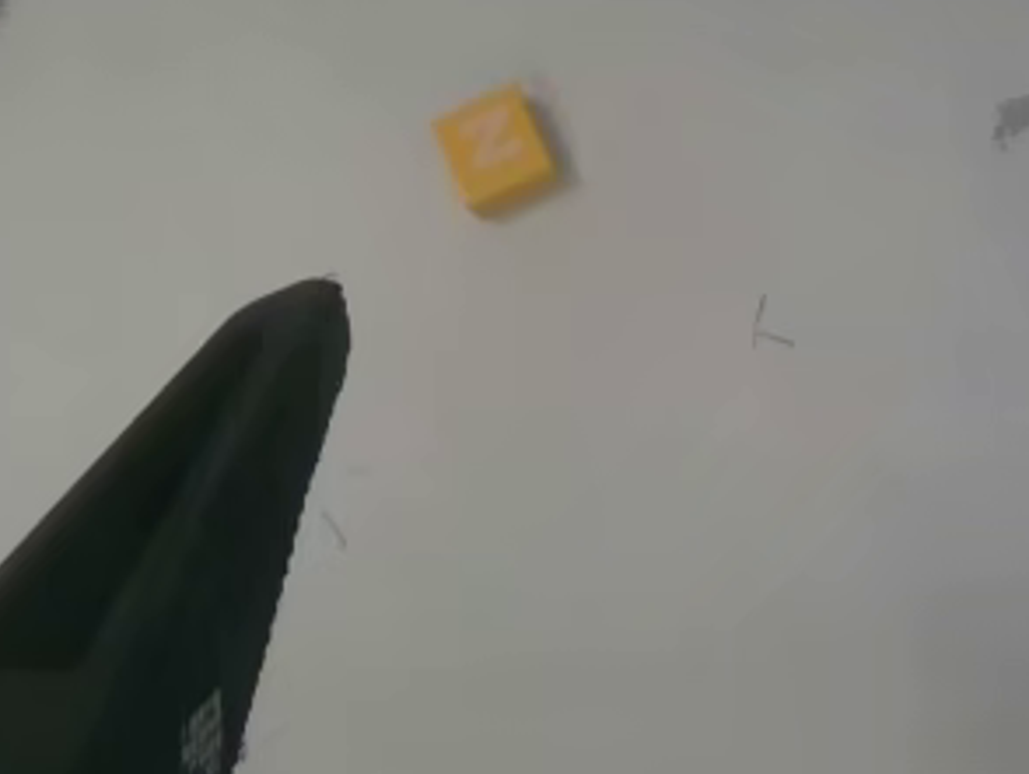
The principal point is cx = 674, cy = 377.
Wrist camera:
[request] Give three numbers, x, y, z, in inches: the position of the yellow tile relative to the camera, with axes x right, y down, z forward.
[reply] (-2.2, -2.8, 13.5)
